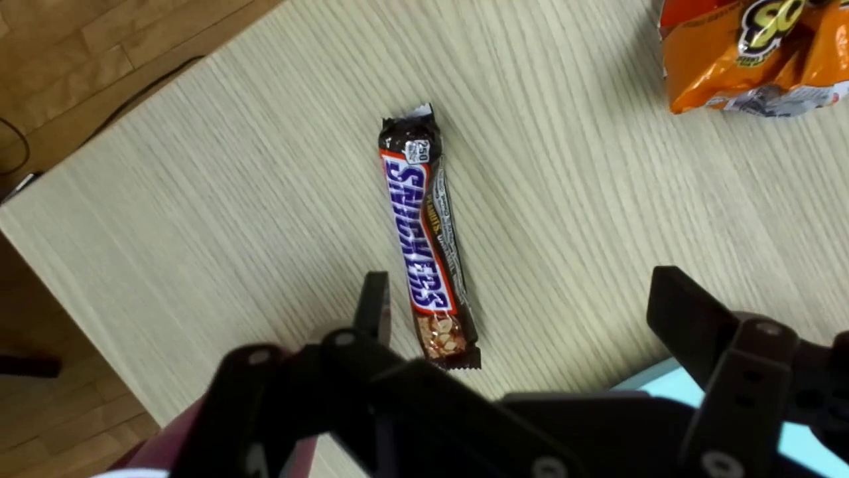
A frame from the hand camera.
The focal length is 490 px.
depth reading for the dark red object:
180 millimetres
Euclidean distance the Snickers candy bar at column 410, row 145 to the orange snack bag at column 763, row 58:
140 millimetres
